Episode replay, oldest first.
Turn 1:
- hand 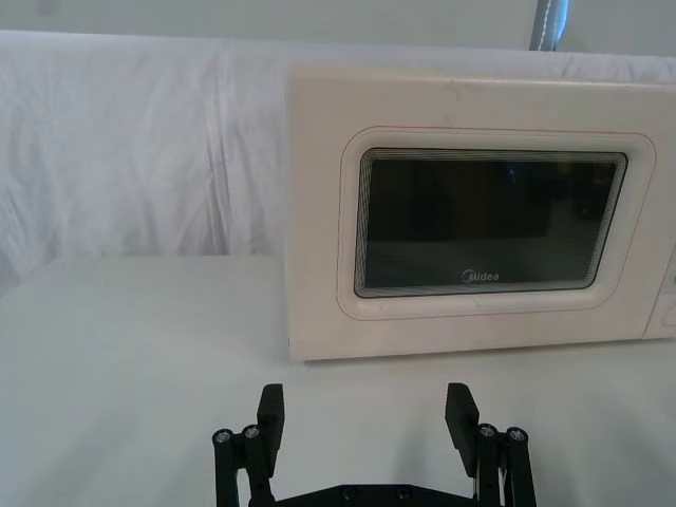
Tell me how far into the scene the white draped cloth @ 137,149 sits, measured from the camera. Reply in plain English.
The depth is 632mm.
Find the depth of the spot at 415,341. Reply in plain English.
It's about 378mm away.
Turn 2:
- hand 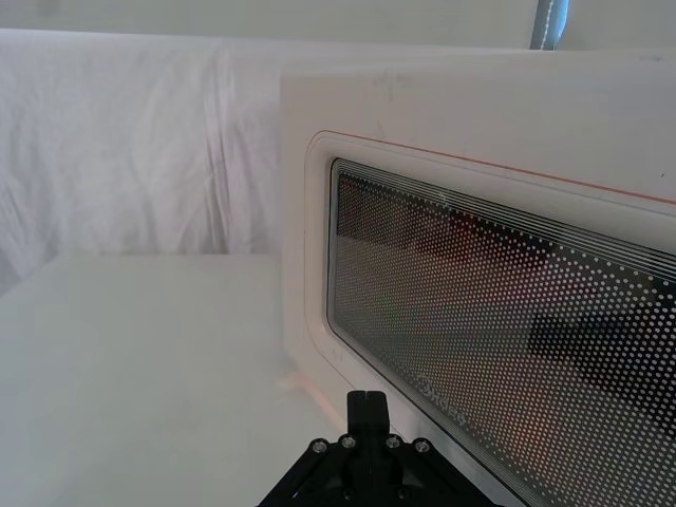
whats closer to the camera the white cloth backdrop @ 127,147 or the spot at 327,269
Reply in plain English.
The spot at 327,269 sits closer.
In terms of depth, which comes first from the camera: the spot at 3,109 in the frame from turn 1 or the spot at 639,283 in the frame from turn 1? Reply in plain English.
The closer one is the spot at 639,283 in the frame from turn 1.
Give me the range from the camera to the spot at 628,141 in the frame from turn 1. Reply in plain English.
Close to 332mm.
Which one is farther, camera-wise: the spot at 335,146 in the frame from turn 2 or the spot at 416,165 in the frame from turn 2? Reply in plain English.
The farther one is the spot at 335,146 in the frame from turn 2.
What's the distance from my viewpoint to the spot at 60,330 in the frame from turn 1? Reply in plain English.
Close to 437mm.
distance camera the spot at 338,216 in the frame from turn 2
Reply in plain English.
Roughly 265mm.
